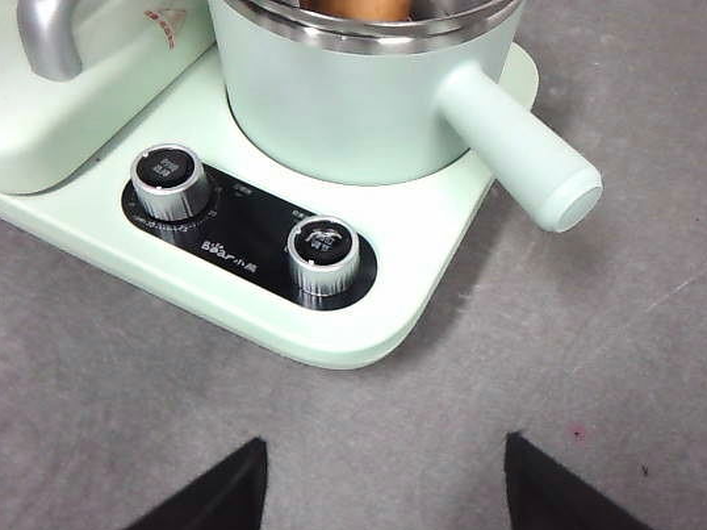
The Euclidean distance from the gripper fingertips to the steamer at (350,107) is 19.1 cm.
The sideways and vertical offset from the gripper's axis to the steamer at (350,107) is 1.6 cm to the left and 6.2 cm up.
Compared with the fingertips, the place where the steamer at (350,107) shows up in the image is higher.
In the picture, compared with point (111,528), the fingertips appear higher.
